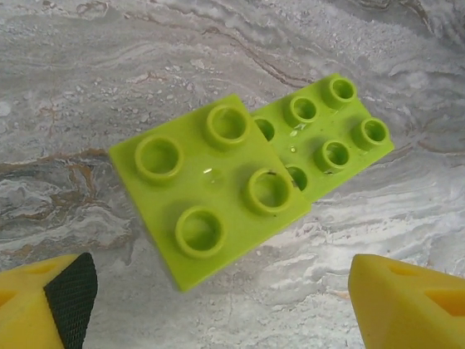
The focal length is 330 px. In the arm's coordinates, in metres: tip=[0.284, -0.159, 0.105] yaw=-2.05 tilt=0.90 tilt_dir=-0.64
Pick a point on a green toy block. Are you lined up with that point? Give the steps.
Green toy block: at (325, 136)
Spot straight below the gripper: (220, 272)
Offset right in the picture ≈ 0.030 m
Offset up in the picture ≈ 0.038 m
Picture right, in the arm's axes = (cos(yaw), sin(yaw)) = (cos(-2.05), sin(-2.05)) = (-0.461, -0.887)
Picture up, in the arm's axes = (-sin(yaw), cos(yaw)) = (0.887, -0.461)
Move = offset right × picture right + offset up × picture up = 0.030 × (-0.461, -0.887) + 0.038 × (0.887, -0.461) = (0.020, -0.044) m
Target = tip + move = (0.284, -0.159) + (0.020, -0.044) = (0.304, -0.203) m
Distance to move = √(0.020² + (-0.044)²) = 0.048 m
Lined up (within 0.02 m)? 0.048 ≥ 0.02, so no
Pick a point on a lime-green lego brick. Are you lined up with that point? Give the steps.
Lime-green lego brick: at (212, 191)
Spot straight below the gripper: (220, 272)
Offset right in the picture ≈ -0.008 m
Offset up in the picture ≈ 0.013 m
Picture right, in the arm's axes = (cos(yaw), sin(yaw)) = (cos(-2.05), sin(-2.05)) = (-0.461, -0.887)
Picture up, in the arm's axes = (-sin(yaw), cos(yaw)) = (0.887, -0.461)
Move = offset right × picture right + offset up × picture up = -0.008 × (-0.461, -0.887) + 0.013 × (0.887, -0.461) = (0.015, 0.001) m
Target = tip + move = (0.284, -0.159) + (0.015, 0.001) = (0.299, -0.158) m
Distance to move = √(0.015² + 0.001²) = 0.015 m
Lined up (within 0.02 m)? 0.015 < 0.02, so yes
